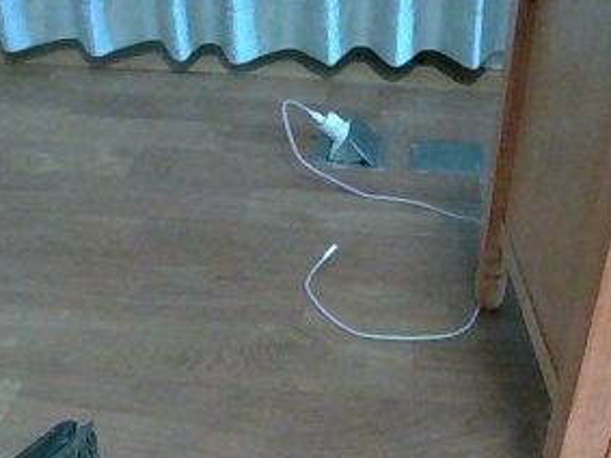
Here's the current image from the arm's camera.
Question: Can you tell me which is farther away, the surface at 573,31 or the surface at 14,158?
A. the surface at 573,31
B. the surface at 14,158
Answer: B

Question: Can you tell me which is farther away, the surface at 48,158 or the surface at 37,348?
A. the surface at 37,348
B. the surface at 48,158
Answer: B

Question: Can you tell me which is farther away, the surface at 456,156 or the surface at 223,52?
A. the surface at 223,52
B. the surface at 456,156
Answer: A

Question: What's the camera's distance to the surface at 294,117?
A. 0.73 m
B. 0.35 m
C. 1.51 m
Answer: C

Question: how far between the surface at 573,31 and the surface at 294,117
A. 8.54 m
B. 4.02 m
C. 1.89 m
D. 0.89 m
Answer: D

